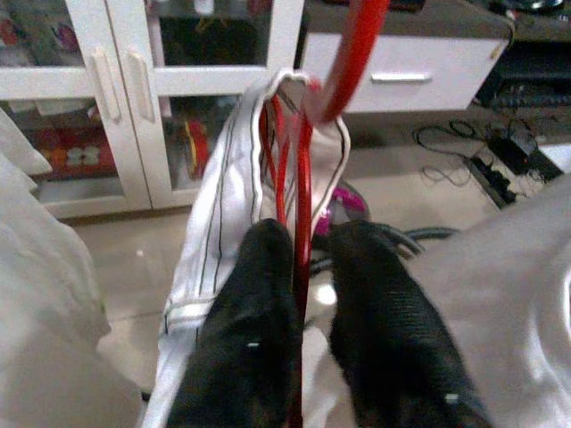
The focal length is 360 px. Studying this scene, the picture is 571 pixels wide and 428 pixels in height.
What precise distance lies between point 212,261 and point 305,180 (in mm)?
44

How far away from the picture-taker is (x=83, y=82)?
72.6 centimetres

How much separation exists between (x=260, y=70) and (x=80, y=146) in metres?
0.47

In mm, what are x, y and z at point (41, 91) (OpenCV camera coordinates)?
(-485, -232, 724)

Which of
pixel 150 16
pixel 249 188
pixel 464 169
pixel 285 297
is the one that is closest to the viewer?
pixel 285 297

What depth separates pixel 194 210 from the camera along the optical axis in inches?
5.54

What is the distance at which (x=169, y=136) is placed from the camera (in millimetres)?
889

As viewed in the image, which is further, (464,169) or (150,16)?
(464,169)

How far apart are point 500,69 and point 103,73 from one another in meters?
0.94

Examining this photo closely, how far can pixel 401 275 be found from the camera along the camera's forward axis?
0.230ft

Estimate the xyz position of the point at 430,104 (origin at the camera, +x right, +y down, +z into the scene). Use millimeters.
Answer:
(381, -266, 933)

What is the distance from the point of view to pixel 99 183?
95.1 cm

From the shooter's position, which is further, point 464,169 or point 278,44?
point 464,169

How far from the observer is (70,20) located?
0.66 m

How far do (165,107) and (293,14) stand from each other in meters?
0.34

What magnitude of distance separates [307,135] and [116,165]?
880 millimetres

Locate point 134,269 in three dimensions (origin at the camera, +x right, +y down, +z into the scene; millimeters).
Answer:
(-390, 163, 941)

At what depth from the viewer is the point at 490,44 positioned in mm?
851

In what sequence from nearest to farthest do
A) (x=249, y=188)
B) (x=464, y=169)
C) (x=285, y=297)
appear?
(x=285, y=297) → (x=249, y=188) → (x=464, y=169)

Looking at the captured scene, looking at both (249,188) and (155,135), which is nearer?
(249,188)

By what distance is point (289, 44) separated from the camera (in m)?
0.76

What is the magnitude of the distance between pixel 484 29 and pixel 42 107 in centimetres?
99.5

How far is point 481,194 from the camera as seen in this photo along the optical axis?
1.28m
